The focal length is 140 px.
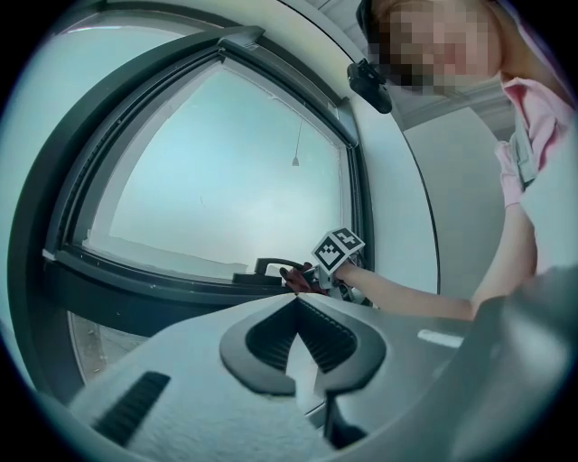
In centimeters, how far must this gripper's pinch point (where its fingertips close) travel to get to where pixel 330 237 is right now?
17.8

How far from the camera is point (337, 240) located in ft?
0.86

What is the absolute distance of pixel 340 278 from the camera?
26.9cm

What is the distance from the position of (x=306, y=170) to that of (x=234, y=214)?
336mm

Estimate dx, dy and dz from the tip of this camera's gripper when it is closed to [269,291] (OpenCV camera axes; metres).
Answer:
(-0.056, 0.081, 0.161)

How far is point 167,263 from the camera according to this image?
20.7 centimetres

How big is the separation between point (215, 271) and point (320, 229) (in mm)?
371

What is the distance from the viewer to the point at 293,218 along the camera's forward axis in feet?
1.41

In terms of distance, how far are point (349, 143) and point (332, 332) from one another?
860 mm

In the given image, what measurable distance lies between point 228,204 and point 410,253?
63.4 cm

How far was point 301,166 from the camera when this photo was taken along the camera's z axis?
0.49 metres

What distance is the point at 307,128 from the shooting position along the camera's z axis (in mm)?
576

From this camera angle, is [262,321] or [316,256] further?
[316,256]

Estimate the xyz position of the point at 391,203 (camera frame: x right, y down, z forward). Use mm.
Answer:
(439, -107, 527)

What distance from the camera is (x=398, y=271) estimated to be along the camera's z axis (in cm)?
44.1

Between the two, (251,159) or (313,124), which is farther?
(313,124)

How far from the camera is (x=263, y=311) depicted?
0.259 ft

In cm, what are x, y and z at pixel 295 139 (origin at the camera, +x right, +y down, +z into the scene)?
(1.3, -36.3, 50.5)

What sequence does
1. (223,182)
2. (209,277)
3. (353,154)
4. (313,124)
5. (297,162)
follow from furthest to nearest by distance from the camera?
(353,154), (313,124), (297,162), (223,182), (209,277)

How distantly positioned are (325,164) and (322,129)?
0.21 m

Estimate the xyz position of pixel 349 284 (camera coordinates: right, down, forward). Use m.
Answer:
(0.122, 0.121, 0.265)

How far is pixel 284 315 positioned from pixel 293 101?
2.391 feet

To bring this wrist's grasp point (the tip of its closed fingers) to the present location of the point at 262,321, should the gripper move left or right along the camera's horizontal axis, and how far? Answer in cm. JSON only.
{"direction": "left", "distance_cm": 2.5}

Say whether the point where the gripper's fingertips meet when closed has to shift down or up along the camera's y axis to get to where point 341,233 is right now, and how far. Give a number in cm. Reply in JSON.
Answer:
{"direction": "up", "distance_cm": 4.1}

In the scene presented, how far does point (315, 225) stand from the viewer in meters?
0.49

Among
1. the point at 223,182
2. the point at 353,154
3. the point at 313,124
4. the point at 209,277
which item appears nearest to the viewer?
the point at 209,277

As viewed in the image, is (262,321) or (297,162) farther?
(297,162)
